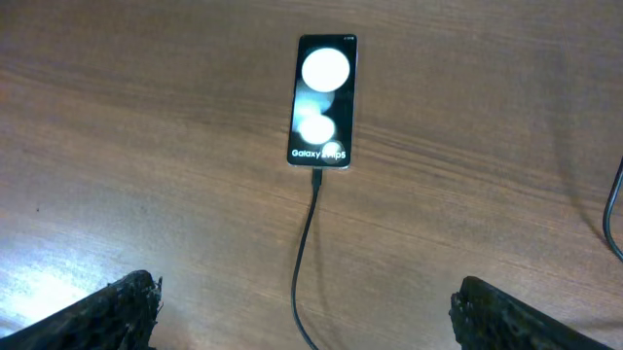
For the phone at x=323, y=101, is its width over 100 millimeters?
No.
